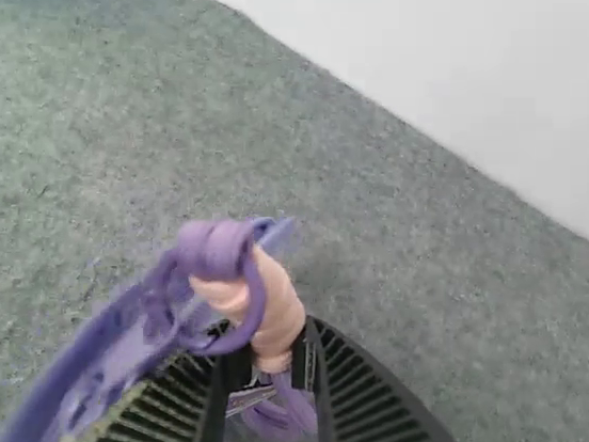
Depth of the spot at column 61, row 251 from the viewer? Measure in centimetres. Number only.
33.9
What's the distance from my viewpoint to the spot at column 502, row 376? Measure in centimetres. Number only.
35.9
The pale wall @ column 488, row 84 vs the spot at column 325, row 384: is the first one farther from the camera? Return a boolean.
True
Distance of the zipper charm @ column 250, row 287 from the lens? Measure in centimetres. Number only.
8.5
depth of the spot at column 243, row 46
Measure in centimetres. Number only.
48.5
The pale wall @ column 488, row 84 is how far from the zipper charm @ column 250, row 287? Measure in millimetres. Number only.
393
